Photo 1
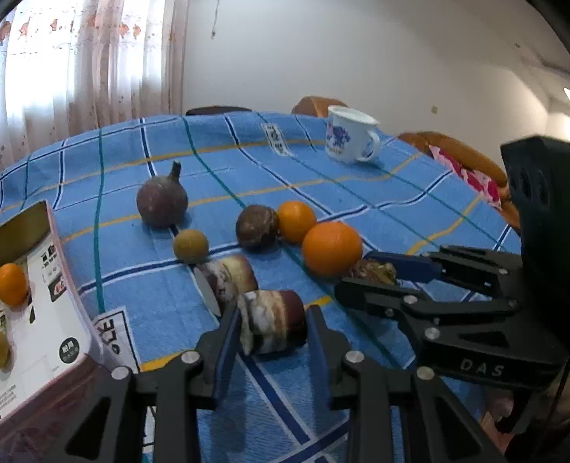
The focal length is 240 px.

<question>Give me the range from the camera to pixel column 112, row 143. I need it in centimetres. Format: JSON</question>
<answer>{"answer_cm": 29.4}</answer>
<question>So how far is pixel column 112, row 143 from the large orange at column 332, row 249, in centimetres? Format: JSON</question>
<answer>{"answer_cm": 37.4}</answer>
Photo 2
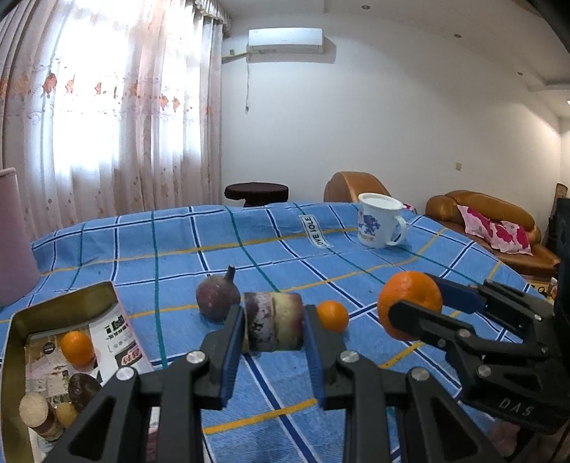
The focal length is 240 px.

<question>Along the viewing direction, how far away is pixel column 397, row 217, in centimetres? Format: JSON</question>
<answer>{"answer_cm": 43.7}</answer>
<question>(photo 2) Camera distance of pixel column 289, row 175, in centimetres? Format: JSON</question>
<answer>{"answer_cm": 257.2}</answer>
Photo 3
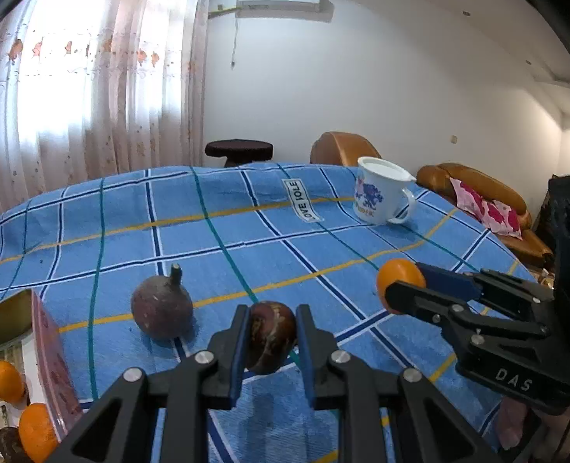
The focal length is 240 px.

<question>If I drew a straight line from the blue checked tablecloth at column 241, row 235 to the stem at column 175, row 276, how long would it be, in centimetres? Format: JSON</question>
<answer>{"answer_cm": 15.2}</answer>
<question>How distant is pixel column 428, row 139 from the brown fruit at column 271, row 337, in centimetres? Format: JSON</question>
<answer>{"answer_cm": 290.0}</answer>
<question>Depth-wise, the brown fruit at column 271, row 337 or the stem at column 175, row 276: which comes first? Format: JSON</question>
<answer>{"answer": "brown fruit"}</answer>
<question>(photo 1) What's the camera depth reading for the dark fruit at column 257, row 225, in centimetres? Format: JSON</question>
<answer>{"answer_cm": 18.7}</answer>
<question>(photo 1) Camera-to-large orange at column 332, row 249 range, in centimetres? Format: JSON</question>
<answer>{"answer_cm": 16.3}</answer>
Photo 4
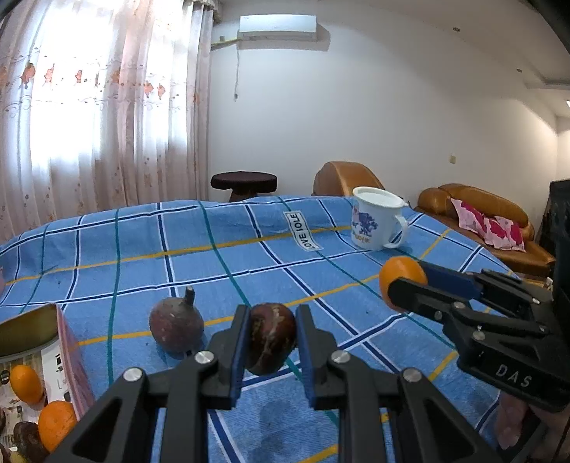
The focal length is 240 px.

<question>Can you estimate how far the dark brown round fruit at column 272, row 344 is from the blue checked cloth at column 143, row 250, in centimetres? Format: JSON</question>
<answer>{"answer_cm": 30.3}</answer>
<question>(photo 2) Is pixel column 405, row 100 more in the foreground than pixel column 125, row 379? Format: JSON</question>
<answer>{"answer": false}</answer>
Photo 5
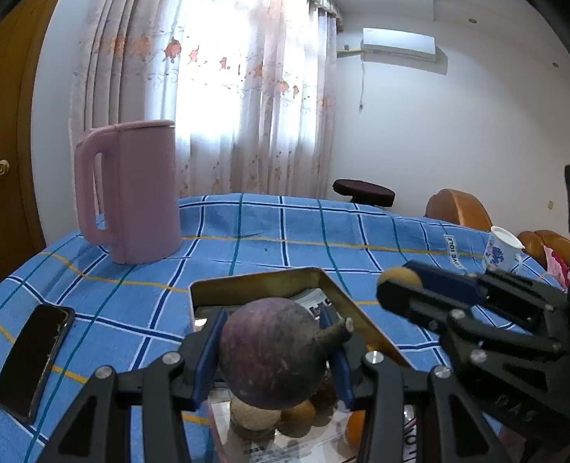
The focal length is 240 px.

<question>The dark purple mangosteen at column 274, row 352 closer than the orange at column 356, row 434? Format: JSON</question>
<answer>{"answer": true}</answer>
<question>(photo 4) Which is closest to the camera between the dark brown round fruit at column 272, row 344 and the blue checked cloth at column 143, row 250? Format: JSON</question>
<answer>{"answer": "dark brown round fruit"}</answer>
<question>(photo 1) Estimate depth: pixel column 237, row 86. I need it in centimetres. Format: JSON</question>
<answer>{"answer_cm": 210.5}</answer>
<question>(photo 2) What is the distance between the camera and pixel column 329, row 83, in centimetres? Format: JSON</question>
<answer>{"answer_cm": 219.8}</answer>
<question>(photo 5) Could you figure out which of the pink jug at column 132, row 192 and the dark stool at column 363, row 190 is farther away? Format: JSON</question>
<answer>{"answer": "dark stool"}</answer>
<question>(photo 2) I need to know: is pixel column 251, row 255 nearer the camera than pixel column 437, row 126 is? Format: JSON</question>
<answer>{"answer": true}</answer>
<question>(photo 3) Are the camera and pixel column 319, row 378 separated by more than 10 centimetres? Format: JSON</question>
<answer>{"answer": false}</answer>
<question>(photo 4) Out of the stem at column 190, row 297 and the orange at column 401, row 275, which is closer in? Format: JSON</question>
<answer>{"answer": "orange"}</answer>
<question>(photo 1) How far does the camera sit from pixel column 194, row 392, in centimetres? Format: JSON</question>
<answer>{"answer_cm": 5.7}</answer>
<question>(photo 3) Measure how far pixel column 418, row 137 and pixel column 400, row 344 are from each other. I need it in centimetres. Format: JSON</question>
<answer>{"answer_cm": 274.4}</answer>
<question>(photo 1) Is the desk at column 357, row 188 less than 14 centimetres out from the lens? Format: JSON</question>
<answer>{"answer": false}</answer>
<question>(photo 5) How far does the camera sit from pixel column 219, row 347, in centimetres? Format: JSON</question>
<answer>{"answer_cm": 8.6}</answer>
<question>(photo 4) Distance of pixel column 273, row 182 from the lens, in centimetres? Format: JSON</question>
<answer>{"answer_cm": 208.2}</answer>
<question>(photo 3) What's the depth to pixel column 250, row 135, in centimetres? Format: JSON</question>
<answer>{"answer_cm": 233.7}</answer>
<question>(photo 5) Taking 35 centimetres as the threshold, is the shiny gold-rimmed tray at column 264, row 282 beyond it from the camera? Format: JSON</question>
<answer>{"answer": false}</answer>
